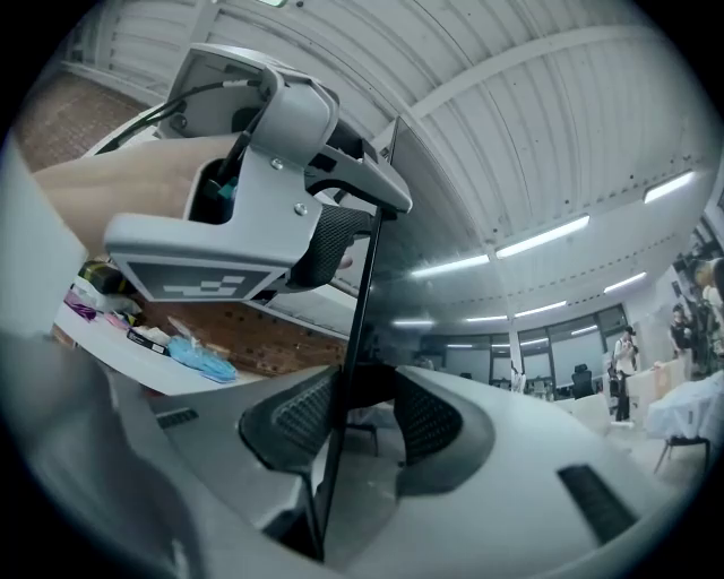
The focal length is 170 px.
What's the depth to the surface at (281, 322)? A rough figure will do.

Approx. 107 cm

What's the depth to the surface at (272, 327)? A rough figure will do.

Approx. 102 cm

What's the depth to the surface at (481, 225)? A rough figure will do.

Approx. 182 cm

What's the depth to the surface at (284, 354)? A rough figure will do.

Approx. 103 cm

What's the depth to the surface at (227, 331)? A rough figure will do.

Approx. 83 cm

What's the depth to the surface at (313, 356)? A rough figure will do.

Approx. 117 cm

Say the depth of the surface at (494, 150). A rough figure will do.

Approx. 106 cm

